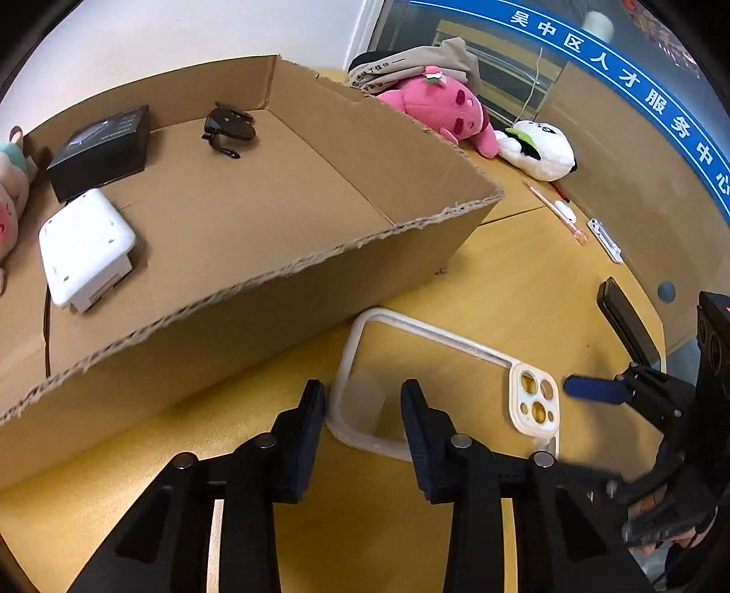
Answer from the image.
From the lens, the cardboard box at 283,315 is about 84 mm away.
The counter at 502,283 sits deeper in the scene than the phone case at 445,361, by 57 mm.
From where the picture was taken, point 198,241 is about 151 mm away.
